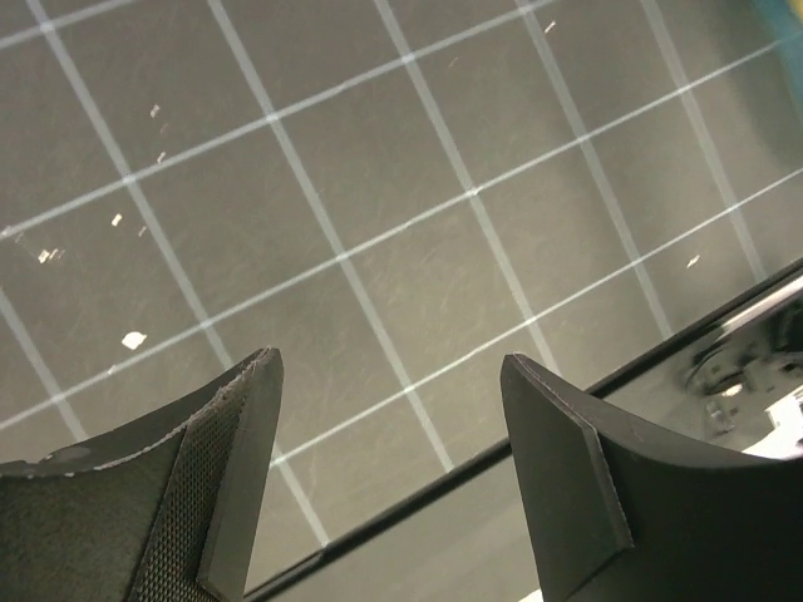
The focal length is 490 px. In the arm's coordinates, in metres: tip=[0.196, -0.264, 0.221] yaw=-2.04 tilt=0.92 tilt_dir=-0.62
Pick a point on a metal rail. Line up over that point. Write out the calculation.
Metal rail: at (740, 390)
Where the gripper would land: (339, 338)
Gap right in the picture ≈ 0.332 m
Gap up in the picture ≈ -0.047 m
Picture right, in the arm's axes = (cos(yaw), sin(yaw)) = (cos(-2.04), sin(-2.04)) = (-0.452, -0.892)
Picture up, in the arm's axes = (-sin(yaw), cos(yaw)) = (0.892, -0.452)
Move = gap right · picture right + gap up · picture up = 0.332 · (-0.452, -0.892) + (-0.047) · (0.892, -0.452) = (-0.192, -0.275) m
Target = tip + move = (0.196, -0.264) + (-0.192, -0.275) = (0.004, -0.539) m
Length of the move = √((-0.192)² + (-0.275)²) = 0.335 m
Lined up to begin with (within 0.02 m)? 0.335 ≥ 0.02, so no
